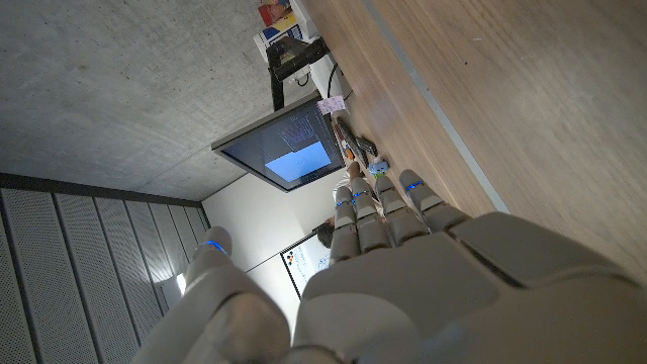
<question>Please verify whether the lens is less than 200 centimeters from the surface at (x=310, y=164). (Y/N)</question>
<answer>Y</answer>
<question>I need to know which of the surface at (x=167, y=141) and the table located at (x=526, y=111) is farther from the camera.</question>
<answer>the surface at (x=167, y=141)</answer>
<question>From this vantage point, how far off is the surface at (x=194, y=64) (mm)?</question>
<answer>1128 millimeters</answer>
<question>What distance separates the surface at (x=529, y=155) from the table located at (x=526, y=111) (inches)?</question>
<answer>1.5 inches</answer>
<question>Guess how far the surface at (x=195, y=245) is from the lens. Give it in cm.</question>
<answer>213.2 centimeters</answer>
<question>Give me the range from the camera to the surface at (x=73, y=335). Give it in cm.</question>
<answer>107.9 centimeters</answer>
